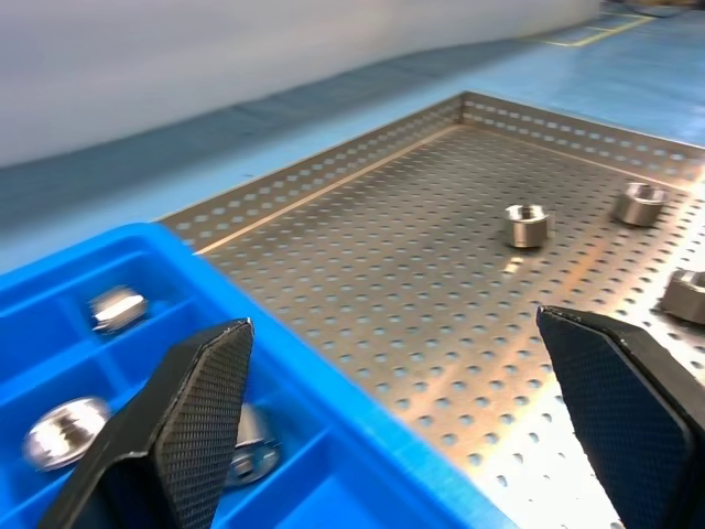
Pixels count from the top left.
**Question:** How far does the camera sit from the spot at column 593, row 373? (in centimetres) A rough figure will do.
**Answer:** About 8cm from the camera.

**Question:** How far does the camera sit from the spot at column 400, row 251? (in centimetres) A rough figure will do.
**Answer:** About 35cm from the camera.

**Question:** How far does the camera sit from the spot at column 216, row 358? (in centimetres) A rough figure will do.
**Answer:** About 8cm from the camera.

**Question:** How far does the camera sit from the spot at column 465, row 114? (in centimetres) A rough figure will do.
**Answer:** About 54cm from the camera.

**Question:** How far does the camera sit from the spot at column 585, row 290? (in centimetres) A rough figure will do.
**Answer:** About 31cm from the camera.

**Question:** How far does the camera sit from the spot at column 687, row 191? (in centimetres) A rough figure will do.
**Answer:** About 40cm from the camera.

